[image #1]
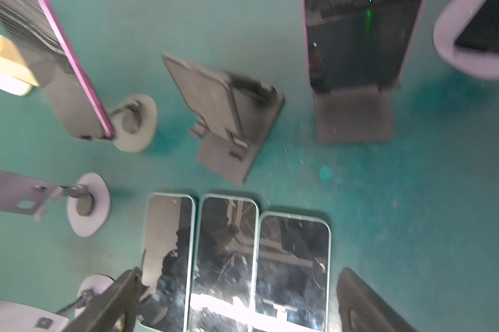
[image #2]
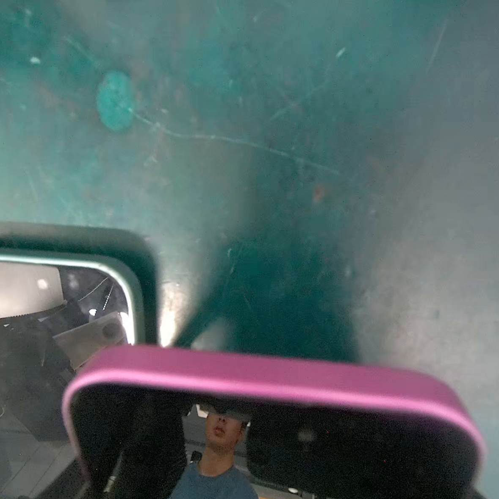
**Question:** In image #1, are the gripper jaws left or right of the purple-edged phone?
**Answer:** right

